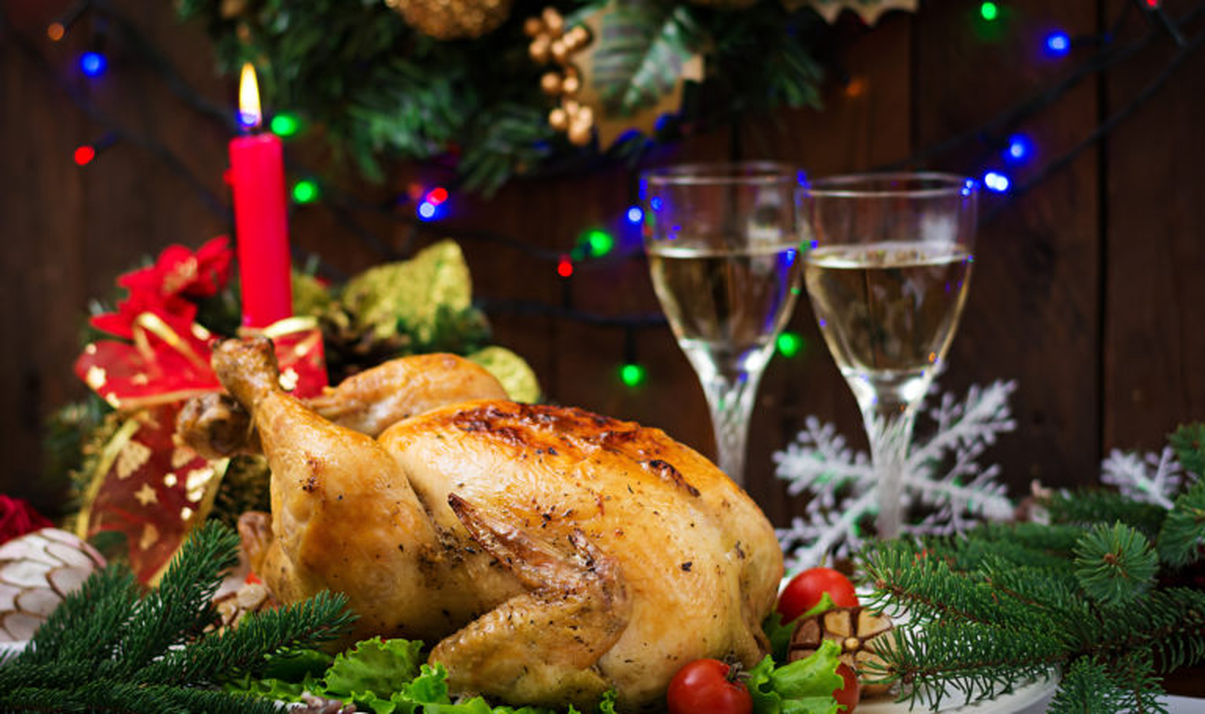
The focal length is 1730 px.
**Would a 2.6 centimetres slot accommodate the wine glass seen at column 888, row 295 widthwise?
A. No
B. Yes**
A

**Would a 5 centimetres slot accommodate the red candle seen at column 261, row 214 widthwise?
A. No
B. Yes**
B

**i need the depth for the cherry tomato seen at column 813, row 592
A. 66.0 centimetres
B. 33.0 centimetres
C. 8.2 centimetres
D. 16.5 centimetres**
A

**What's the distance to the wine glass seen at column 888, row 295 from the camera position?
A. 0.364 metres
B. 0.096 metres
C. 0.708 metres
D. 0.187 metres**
C

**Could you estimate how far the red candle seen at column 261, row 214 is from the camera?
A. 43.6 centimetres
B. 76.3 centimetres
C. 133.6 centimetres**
B

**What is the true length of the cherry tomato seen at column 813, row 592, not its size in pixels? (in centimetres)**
2.9 centimetres

